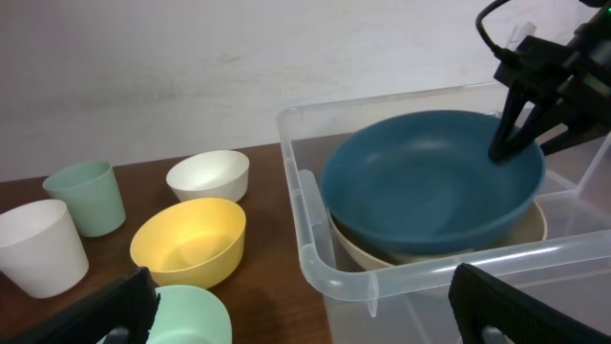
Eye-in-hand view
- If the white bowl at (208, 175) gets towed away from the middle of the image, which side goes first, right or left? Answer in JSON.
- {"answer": "left"}
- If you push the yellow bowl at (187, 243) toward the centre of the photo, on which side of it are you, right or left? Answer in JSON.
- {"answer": "left"}
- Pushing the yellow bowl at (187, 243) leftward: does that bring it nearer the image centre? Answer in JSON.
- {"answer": "no"}
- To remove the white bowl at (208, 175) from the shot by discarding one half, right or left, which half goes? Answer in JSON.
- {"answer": "left"}
